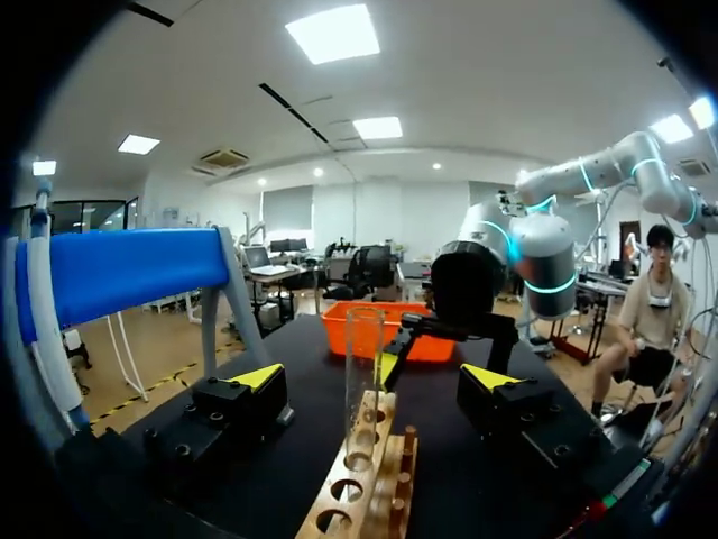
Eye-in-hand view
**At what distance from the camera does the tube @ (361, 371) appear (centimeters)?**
It's 12 cm away.

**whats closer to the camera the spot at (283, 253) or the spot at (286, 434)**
The spot at (286, 434), I think.

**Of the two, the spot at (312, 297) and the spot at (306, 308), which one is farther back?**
That would be the spot at (312, 297).

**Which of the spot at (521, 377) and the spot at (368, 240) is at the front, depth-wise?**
The spot at (521, 377), it seems.

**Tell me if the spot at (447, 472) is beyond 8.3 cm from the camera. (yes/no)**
Yes.

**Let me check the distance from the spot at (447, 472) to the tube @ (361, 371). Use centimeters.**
Approximately 21 cm.

